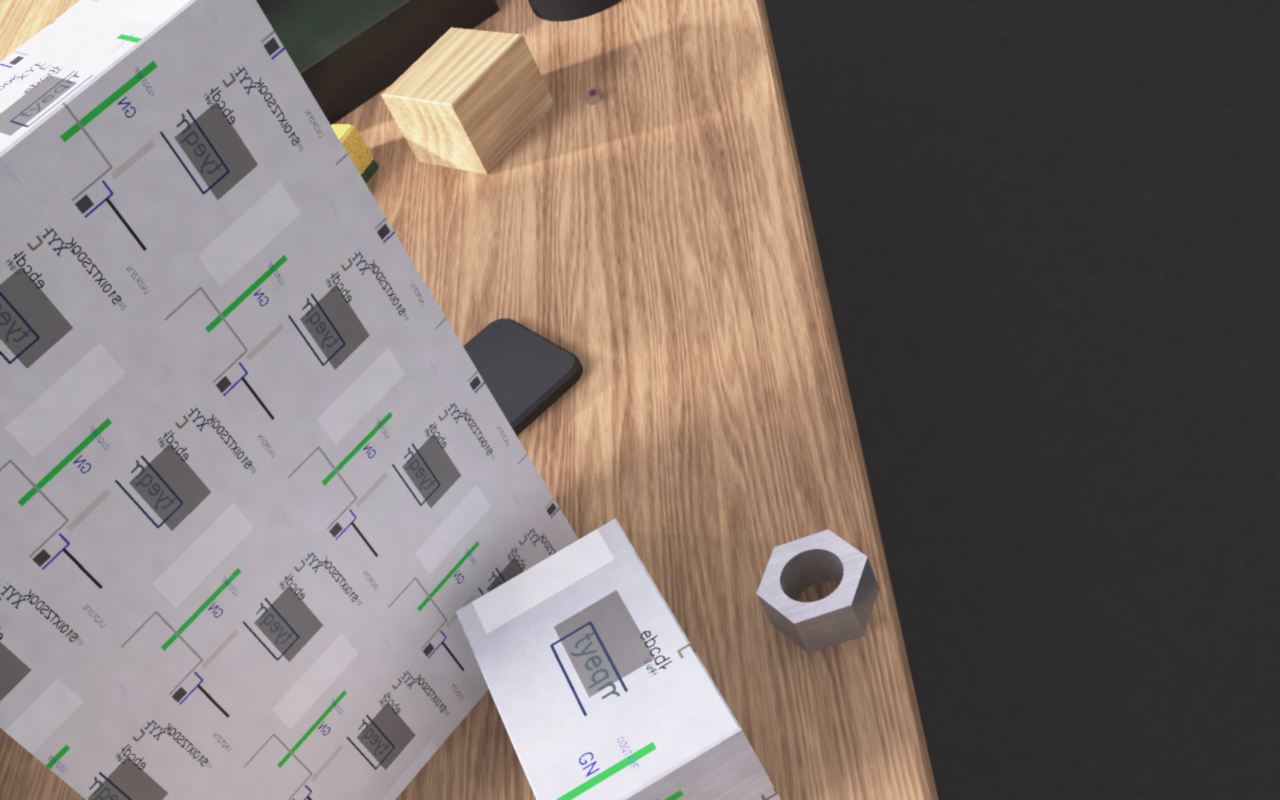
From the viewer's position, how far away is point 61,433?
430mm

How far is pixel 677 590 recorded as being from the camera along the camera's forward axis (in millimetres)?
599

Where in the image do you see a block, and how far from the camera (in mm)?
(469, 99), 845 mm

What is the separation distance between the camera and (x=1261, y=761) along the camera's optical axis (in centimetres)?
115.0

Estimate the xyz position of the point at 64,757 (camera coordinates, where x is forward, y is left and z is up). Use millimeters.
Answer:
(460, 181, -113)

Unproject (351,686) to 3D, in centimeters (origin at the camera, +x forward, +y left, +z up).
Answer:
(54.1, 10.7, -10.6)

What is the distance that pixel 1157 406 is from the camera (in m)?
1.43

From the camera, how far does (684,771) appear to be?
47.4 centimetres

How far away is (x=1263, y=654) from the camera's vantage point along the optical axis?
1.21 meters

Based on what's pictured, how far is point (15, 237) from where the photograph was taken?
15.91 inches

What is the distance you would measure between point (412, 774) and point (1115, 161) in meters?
1.35

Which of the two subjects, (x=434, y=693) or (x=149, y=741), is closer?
(x=149, y=741)

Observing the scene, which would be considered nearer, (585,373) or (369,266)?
(369,266)

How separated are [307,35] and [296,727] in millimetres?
692

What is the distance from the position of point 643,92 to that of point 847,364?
787 millimetres

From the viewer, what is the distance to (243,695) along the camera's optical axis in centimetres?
50.5

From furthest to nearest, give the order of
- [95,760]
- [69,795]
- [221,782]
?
[69,795] → [221,782] → [95,760]

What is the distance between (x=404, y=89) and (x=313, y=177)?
1.363 ft
